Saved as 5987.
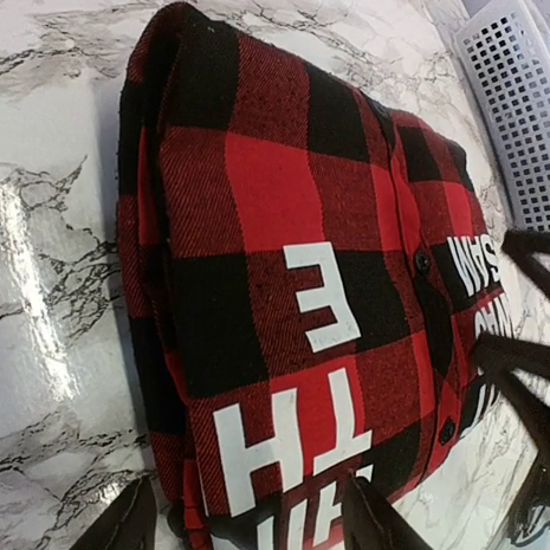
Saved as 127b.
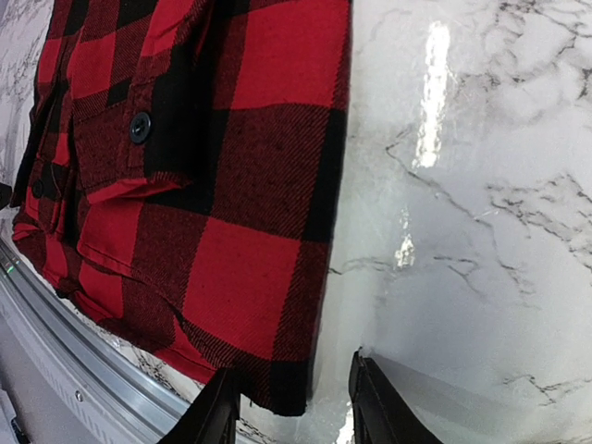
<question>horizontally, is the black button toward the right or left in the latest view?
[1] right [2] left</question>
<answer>2</answer>
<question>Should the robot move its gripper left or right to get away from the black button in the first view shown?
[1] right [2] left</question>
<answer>2</answer>
